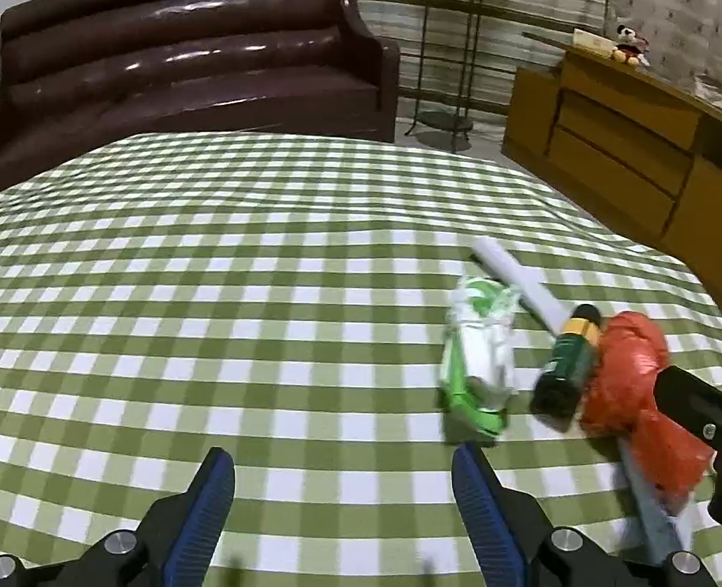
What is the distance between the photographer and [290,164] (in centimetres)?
41.1

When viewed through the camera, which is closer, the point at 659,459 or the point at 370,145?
the point at 659,459

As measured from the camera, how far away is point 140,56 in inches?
62.23

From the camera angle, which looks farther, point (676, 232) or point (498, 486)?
point (676, 232)

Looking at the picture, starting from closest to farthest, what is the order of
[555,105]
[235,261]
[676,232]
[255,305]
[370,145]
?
[255,305]
[235,261]
[370,145]
[676,232]
[555,105]

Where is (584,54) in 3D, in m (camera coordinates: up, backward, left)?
(0.947, -1.349, -0.860)

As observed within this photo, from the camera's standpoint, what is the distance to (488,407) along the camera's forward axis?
0.168 meters

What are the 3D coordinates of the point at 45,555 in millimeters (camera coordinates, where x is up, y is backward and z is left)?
(-95, -110, 119)

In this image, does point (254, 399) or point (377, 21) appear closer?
point (254, 399)

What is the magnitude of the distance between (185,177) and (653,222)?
1577 millimetres

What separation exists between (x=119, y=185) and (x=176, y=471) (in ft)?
1.048

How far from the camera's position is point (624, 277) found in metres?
0.265

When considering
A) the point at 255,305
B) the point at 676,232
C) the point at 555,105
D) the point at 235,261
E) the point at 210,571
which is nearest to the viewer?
the point at 210,571

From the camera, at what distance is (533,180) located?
43.7cm

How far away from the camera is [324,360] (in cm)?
19.9

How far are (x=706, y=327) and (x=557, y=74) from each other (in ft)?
5.976

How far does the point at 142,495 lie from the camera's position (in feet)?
0.453

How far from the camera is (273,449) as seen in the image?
0.161 metres

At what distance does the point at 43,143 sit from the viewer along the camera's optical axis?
4.007 ft

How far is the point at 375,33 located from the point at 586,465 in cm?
232.3

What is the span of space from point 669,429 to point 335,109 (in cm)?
176.6

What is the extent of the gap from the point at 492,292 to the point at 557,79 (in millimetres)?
1825

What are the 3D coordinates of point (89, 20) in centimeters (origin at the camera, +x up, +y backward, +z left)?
(130.0, -142.0, 119.4)
